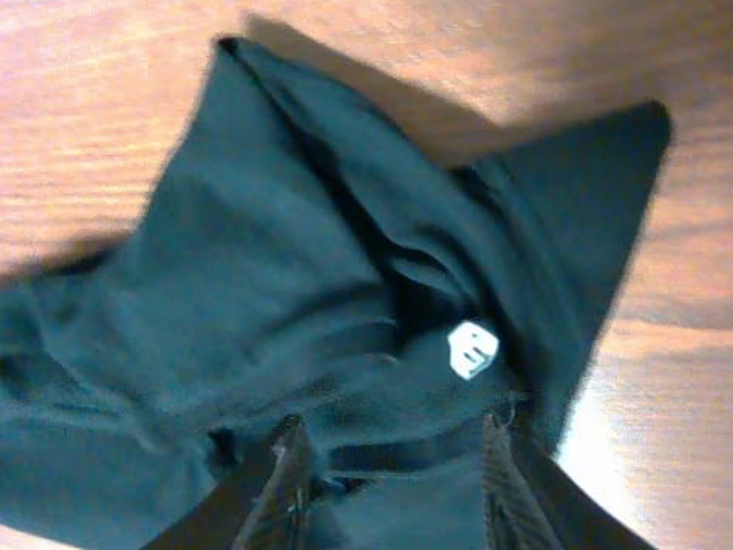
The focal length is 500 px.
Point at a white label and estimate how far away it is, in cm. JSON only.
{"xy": [473, 342], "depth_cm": 19.3}
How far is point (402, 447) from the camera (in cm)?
21.2
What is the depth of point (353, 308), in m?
0.203
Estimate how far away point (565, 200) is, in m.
0.186
